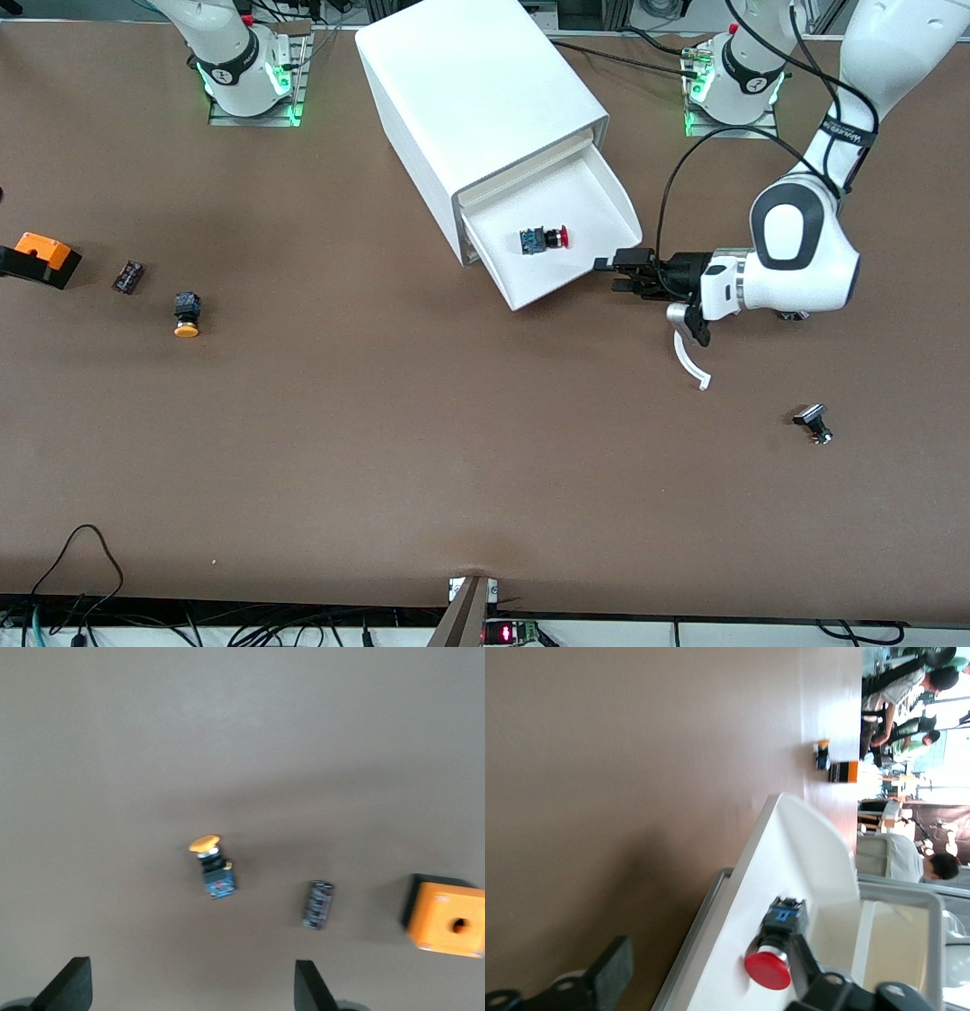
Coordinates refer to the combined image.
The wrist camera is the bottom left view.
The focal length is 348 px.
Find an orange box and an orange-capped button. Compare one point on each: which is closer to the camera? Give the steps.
Orange box: pixel (452, 918), depth: about 40.4 cm
Orange-capped button: pixel (213, 866), depth: about 44.9 cm
Depths: 40.4 < 44.9
Closer to the camera: orange box
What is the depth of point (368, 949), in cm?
49.4
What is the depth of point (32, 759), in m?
0.46
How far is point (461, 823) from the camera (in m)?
0.43
